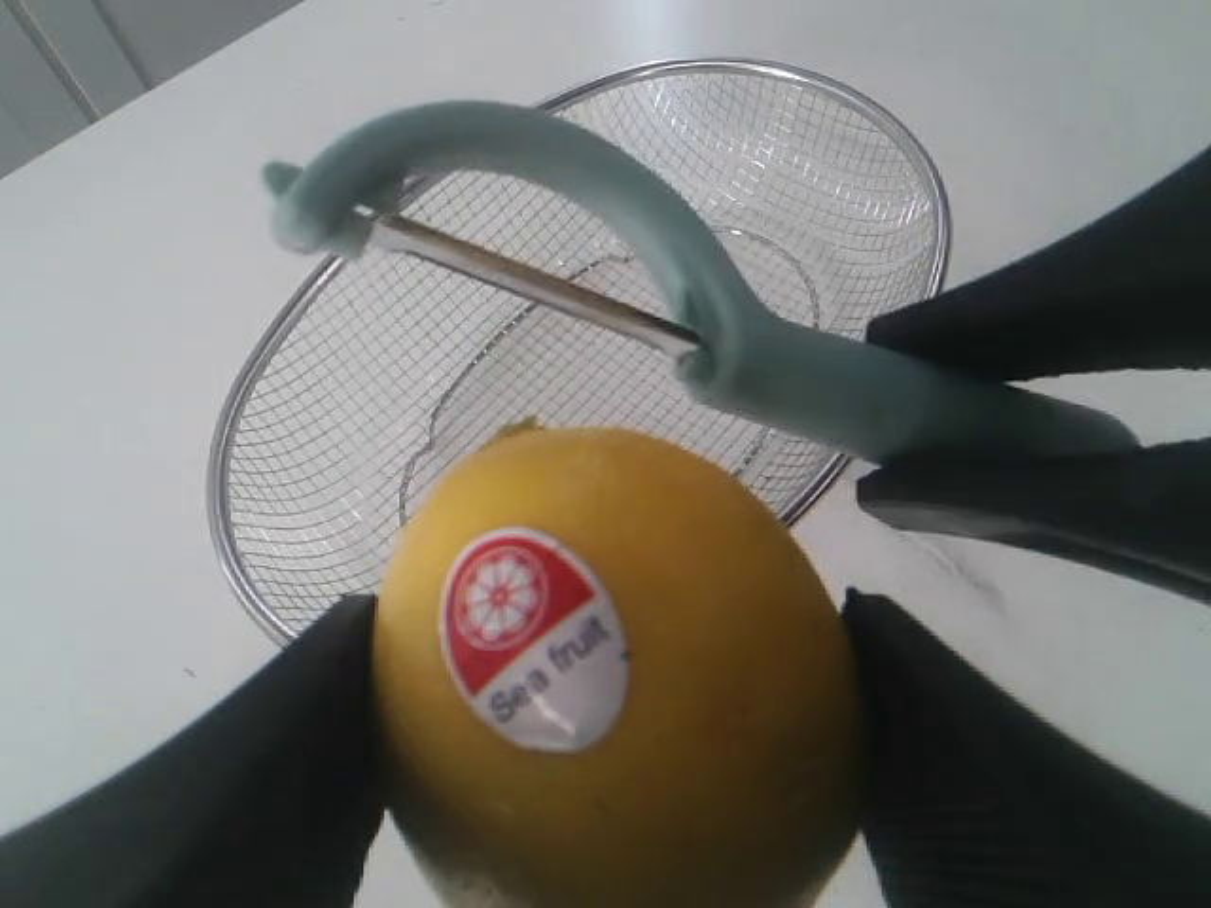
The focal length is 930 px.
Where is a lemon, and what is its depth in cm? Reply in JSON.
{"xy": [606, 663], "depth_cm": 9.0}
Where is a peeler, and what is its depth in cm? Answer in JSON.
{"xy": [757, 362], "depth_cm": 11.5}
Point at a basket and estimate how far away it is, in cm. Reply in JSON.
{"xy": [909, 171], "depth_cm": 37.8}
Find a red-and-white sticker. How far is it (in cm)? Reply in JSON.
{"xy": [534, 634], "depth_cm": 9.1}
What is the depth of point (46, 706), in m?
0.353
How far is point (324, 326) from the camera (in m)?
0.443
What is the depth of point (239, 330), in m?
0.457
